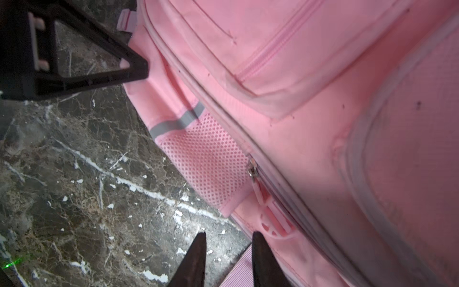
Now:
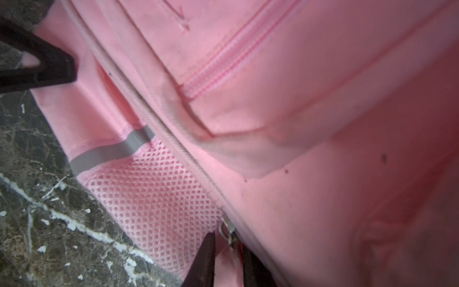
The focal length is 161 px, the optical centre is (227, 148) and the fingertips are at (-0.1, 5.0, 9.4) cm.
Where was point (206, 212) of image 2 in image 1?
[237, 167]
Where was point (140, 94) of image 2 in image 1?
[199, 83]
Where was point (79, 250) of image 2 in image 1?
[139, 206]
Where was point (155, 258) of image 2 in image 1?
[203, 196]
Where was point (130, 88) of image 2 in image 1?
[193, 80]
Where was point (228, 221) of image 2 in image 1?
[253, 162]
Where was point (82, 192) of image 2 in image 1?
[140, 163]
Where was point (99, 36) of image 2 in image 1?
[172, 48]
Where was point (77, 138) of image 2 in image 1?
[153, 114]
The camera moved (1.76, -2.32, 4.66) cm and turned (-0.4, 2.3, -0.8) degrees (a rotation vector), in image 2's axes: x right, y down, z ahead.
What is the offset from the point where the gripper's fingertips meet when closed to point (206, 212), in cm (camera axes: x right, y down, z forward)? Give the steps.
In image 1: (237, 167)
Lens distortion: small
With the camera's turn undone = (237, 167) rotated by (0.4, -2.3, 0.8) degrees = (230, 166)
Shift in y = 166 - 212 = -46 px
Pixels from centre = 166 - 148 = 18 px
Depth = (focal length × move down - pixels from centre × move ahead) / shift = (161 × (-2.32) - 18 × 4.66) / (-46) = (-373.52 - 83.88) / (-46) = -457.4 / (-46) = 9.9 cm
Right of the camera ≈ -1.3 cm
Down from the camera ≈ 3.7 cm
Offset = (right, down, depth) - fingertips = (-1.3, 3.7, 9.9) - (-0.1, 5.0, 9.4) = (-1.2, -1.3, 0.5) cm
Between the fingers? maybe
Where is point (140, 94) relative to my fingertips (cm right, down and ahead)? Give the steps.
In image 1: (199, 83)
Lens distortion: small
With the camera's turn undone = (199, 83) rotated by (0.4, -2.3, 0.8) degrees = (193, 81)
Shift in x = 193 - 140 = 53 px
Pixels from centre = 193 - 227 = -34 px
Depth = (focal length × move right - pixels from centre × move ahead) / shift = (161 × 1.76 - (-34) × 4.66) / 53 = (283.36 - (-158.44)) / 53 = 441.8 / 53 = 8.3 cm
Right of the camera ≈ -4.5 cm
Down from the camera ≈ -2.6 cm
Offset = (right, down, depth) - fingertips = (-4.5, -2.6, 8.3) - (-0.1, 5.0, 9.4) = (-4.4, -7.6, -1.1) cm
Between the fingers? no
